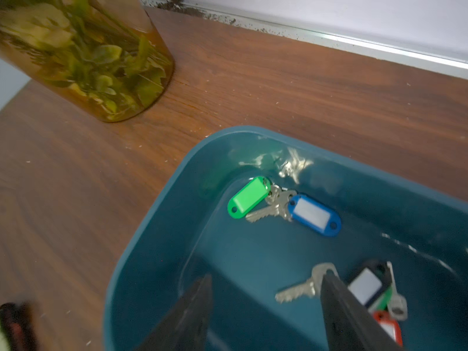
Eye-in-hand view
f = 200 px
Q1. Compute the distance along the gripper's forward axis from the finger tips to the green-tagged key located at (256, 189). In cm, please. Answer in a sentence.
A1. That'd be 11cm.

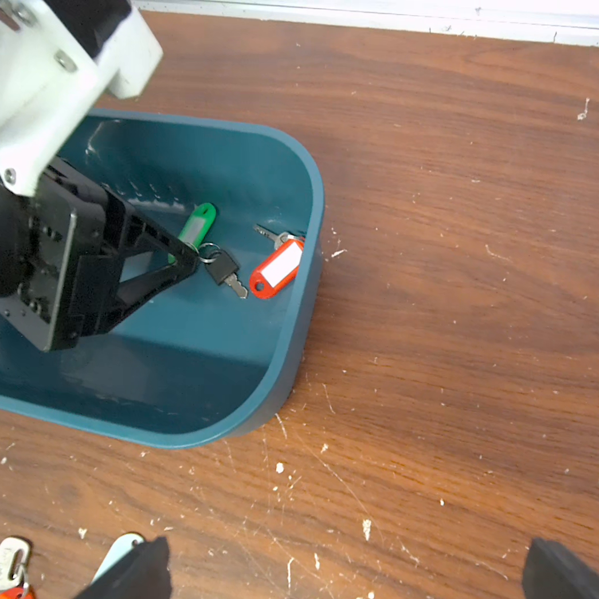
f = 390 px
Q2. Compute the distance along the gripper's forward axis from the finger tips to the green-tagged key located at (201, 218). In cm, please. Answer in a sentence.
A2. That'd be 22cm.

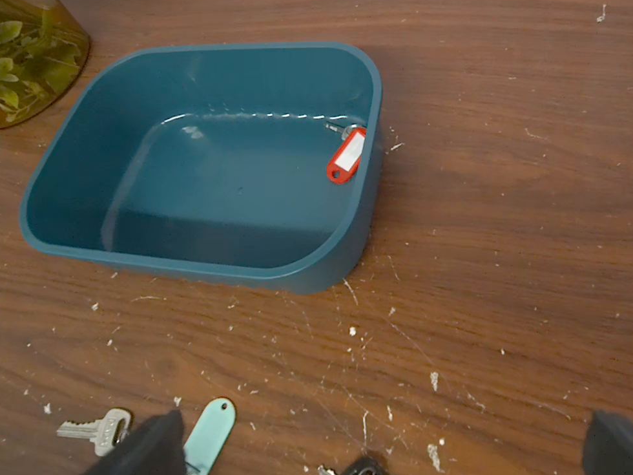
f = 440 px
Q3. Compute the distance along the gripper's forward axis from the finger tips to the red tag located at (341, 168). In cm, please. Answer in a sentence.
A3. That'd be 25cm.

